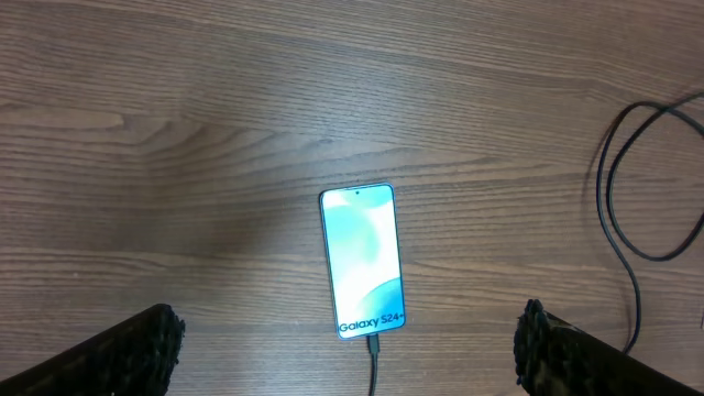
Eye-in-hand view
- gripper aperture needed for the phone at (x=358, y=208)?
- roughly 7.5 centimeters
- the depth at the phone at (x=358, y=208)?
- 36.1 centimeters, roughly.
